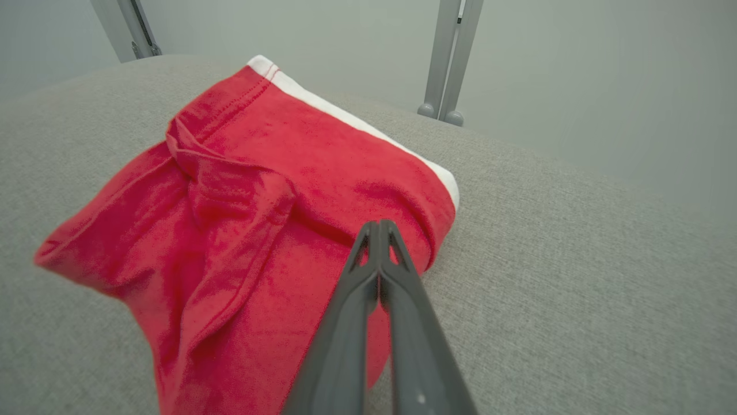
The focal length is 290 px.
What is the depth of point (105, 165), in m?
0.234
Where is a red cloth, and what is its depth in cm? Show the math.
Position in the image: (211, 237)
Edge pixels: (147, 339), (370, 127)
Span in the image = sqrt((370 - 147)^2 + (339 - 127)^2) = 308 px
Real span: about 14.3 cm
Distance = focal length * real span / span in the image = 290 * 14.3 / 308 = 13.5 cm
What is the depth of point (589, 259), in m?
0.180
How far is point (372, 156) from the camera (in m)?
0.149
